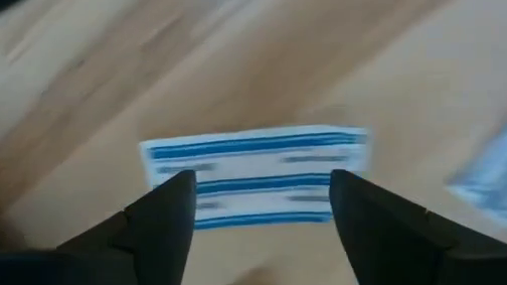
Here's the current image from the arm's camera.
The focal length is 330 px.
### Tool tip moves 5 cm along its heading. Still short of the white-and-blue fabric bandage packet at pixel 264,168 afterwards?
No

